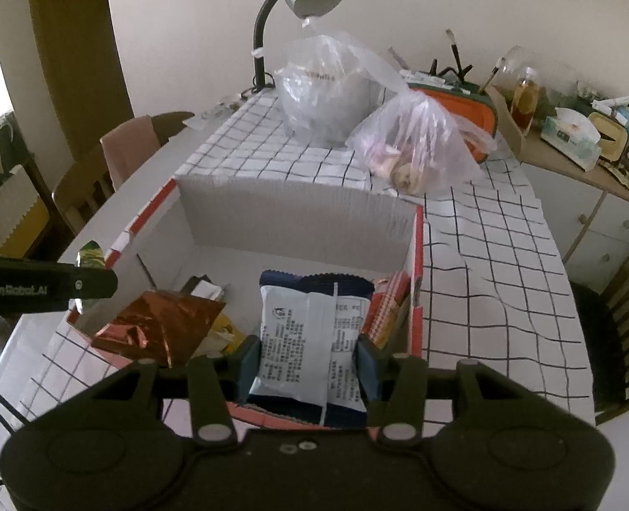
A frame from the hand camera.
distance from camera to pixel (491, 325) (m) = 0.31
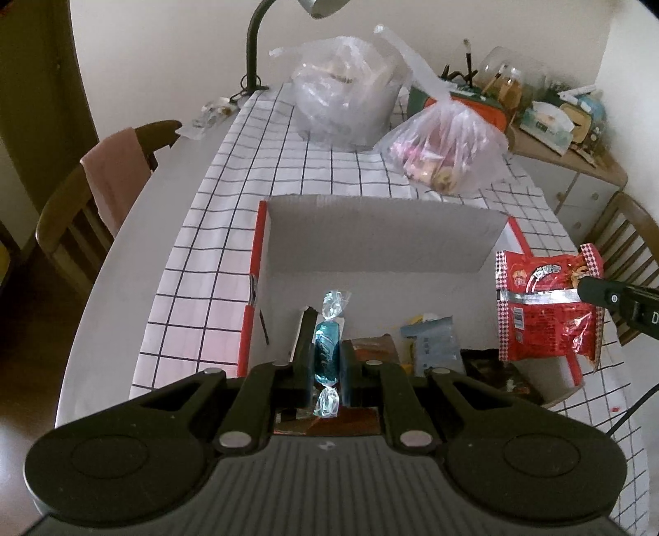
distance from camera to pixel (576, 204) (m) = 0.74
